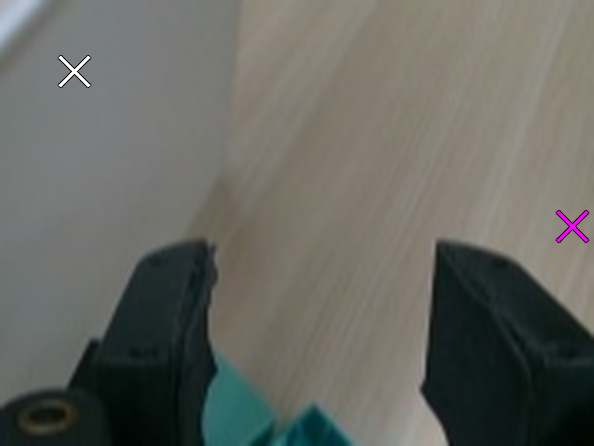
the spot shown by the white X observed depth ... 11 centimetres.
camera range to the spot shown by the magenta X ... 27 centimetres.
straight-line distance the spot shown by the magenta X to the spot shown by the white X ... 21 centimetres.
